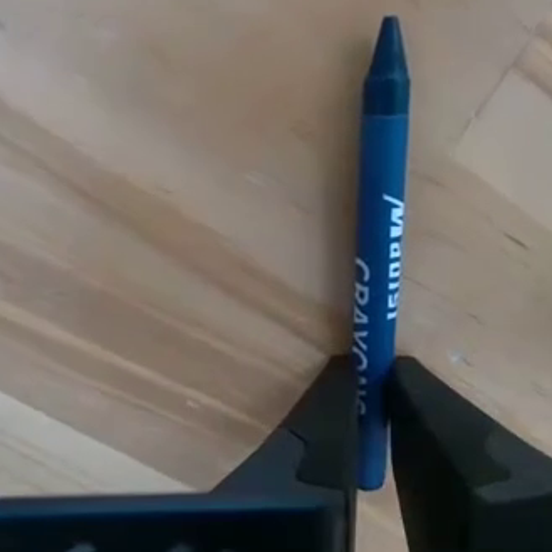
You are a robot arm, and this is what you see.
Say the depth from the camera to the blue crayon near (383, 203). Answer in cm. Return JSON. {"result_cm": 8.6}
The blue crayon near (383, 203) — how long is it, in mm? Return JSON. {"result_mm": 85}
